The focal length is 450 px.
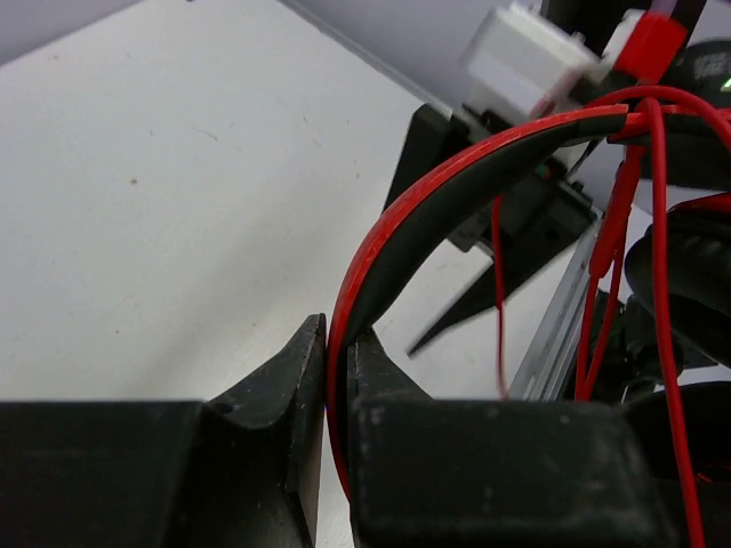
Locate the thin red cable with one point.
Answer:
[656,240]

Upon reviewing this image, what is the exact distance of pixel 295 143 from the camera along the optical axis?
1.906ft

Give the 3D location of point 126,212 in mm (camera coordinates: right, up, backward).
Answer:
(-248, 70, -479)

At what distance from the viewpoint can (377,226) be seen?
0.123m

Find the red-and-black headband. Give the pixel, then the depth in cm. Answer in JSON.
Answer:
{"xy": [456, 183], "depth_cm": 11.8}

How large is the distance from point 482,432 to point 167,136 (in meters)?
0.583

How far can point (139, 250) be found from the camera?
1.531ft

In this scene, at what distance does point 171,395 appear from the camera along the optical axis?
417 millimetres

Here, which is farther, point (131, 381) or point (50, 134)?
point (50, 134)

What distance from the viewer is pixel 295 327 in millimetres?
476

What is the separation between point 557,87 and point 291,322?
367 millimetres

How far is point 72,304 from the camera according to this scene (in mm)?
427

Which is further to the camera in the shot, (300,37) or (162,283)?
(300,37)

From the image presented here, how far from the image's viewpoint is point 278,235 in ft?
1.696

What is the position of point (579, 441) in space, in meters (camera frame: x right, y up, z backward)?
(0.016, -0.012, -0.031)

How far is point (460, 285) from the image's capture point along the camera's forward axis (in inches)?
21.78

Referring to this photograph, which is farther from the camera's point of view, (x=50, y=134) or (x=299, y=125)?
(x=299, y=125)

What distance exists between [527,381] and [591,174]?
36.6 cm

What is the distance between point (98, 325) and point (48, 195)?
0.158 m
